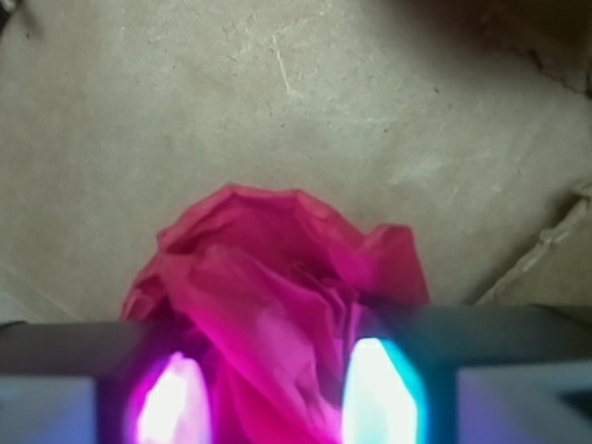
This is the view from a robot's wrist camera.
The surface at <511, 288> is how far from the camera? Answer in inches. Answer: 3.2 inches
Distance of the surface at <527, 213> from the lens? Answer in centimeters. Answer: 7.9 centimeters
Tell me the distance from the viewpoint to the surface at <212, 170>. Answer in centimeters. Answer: 8.0 centimeters
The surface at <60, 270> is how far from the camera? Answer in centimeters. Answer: 8.4 centimeters
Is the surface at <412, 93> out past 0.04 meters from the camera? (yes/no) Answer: yes
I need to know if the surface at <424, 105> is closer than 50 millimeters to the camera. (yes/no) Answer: no
